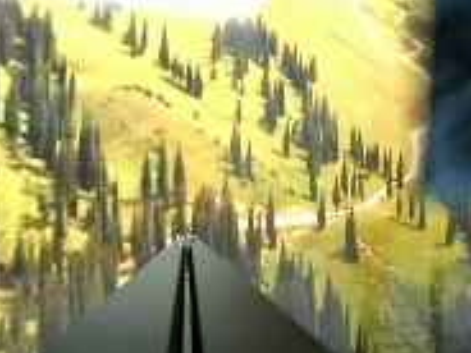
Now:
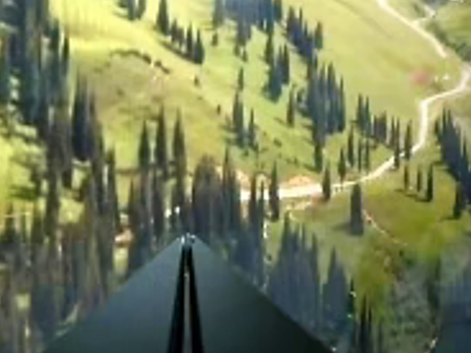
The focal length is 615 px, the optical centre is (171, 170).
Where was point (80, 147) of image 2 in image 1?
[85, 177]
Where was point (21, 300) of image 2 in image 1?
[30, 326]
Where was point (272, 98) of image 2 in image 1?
[268, 130]
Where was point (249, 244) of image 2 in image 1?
[247, 271]
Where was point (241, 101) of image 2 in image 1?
[239, 132]
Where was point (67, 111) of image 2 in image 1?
[74, 143]
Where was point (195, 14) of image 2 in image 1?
[195, 49]
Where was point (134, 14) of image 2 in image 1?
[136, 50]
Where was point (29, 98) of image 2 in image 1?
[37, 131]
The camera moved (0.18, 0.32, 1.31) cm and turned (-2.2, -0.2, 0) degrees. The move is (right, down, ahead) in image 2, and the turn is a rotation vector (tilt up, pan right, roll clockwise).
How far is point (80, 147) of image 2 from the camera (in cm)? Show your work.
Same point in image 1: (85, 177)
Lens distortion: small
Corrected for the turn = (85, 177) rotated by (2.2, 0.2, 0) degrees = (87, 153)
Disparity in x = 87 - 80 = 7 px, too small to triangulate
Estimated depth: about 29.8 cm
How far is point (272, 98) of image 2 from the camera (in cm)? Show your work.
Same point in image 1: (268, 130)
Lens distortion: small
Corrected for the turn = (268, 130) rotated by (2.2, 0.2, 0) degrees = (271, 106)
Disparity in y = 106 - 98 = 8 px, too small to triangulate
Estimated depth: about 33.6 cm
